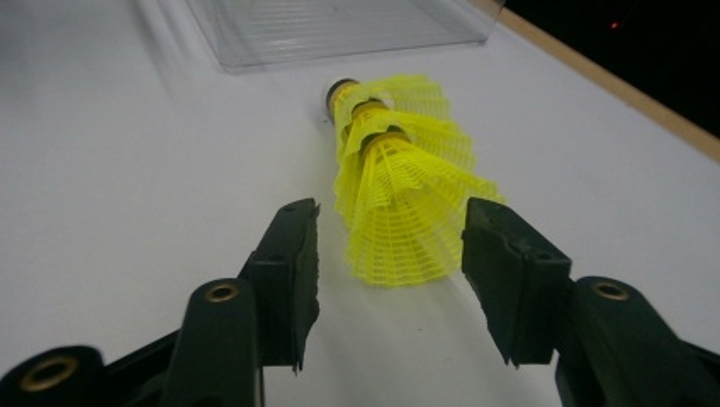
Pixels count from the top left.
Question: What's the range from the camera to the point at 289,382, in cm? No need to be exact. Answer in JSON.
Answer: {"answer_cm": 13}

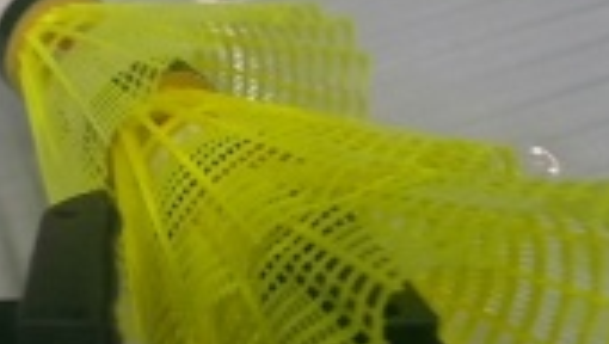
Question: What's the range from the camera to the point at 209,155, in cm? No need to be exact. Answer in JSON.
Answer: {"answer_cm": 10}

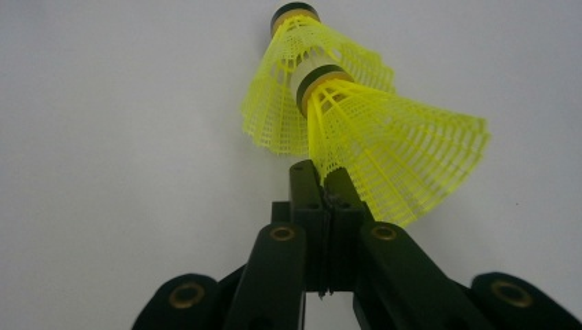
Question: What's the range from the camera to the point at 364,182, in cm? No need to be exact. Answer in JSON.
Answer: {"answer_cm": 13}

